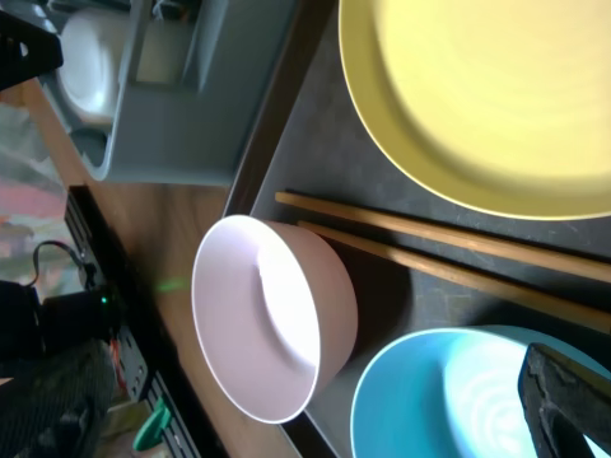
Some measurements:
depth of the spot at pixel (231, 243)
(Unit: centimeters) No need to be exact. 27 centimeters
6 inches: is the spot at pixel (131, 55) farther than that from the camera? Yes
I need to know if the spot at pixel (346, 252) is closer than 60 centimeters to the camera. Yes
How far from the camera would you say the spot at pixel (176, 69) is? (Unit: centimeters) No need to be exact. 23 centimeters
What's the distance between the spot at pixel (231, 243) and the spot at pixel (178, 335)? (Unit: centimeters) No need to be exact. 19 centimeters
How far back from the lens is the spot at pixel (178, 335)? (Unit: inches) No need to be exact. 16 inches
